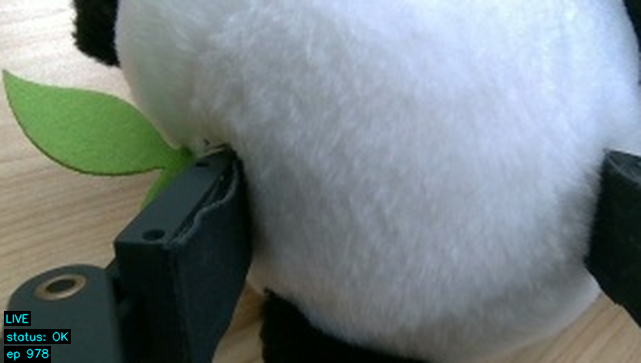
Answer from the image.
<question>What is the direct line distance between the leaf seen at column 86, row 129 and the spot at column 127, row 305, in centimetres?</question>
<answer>12.1 centimetres</answer>
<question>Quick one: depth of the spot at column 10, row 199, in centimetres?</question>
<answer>15.3 centimetres</answer>
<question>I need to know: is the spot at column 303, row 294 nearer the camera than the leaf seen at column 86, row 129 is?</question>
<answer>yes</answer>
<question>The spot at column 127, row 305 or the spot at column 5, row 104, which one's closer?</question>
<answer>the spot at column 127, row 305</answer>
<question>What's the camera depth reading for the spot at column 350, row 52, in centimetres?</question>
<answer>8.9 centimetres</answer>
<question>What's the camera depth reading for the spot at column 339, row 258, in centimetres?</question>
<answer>9.7 centimetres</answer>
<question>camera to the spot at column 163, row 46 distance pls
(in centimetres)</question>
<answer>9.5 centimetres</answer>
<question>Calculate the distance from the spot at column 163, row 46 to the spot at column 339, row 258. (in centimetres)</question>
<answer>5.3 centimetres</answer>
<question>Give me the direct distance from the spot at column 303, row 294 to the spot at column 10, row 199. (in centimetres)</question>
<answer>10.7 centimetres</answer>
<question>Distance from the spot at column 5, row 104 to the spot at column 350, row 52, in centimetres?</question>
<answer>14.0 centimetres</answer>
